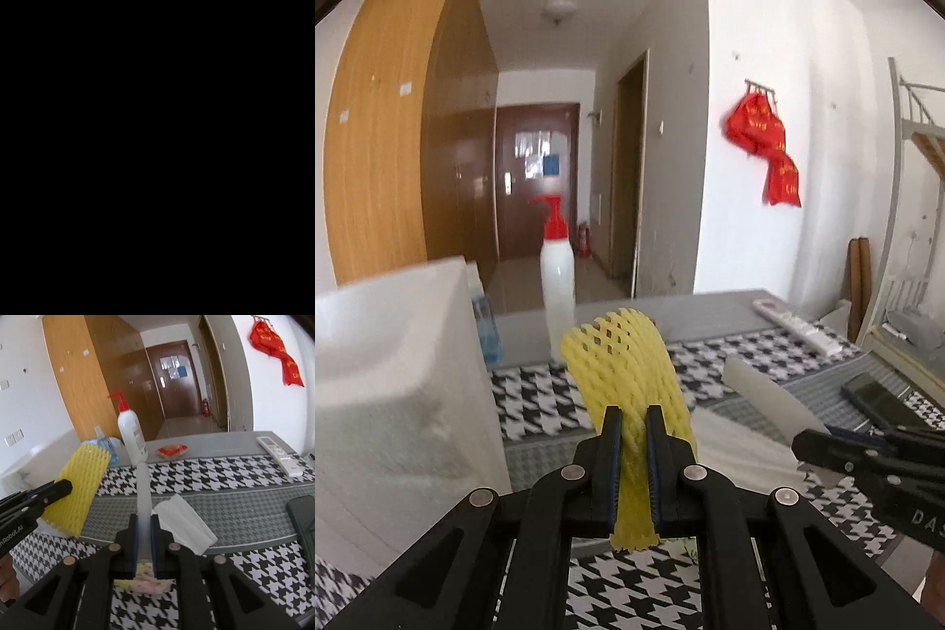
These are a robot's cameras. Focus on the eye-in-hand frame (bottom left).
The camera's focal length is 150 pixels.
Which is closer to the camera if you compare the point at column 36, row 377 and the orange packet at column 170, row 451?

orange packet at column 170, row 451

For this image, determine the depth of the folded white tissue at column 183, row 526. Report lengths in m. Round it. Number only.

0.20

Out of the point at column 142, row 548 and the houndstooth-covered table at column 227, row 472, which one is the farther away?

houndstooth-covered table at column 227, row 472

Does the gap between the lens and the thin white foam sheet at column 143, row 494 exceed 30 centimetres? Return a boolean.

false

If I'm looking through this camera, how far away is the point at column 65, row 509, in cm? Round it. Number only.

14

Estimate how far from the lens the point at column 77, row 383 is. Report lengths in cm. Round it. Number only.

118

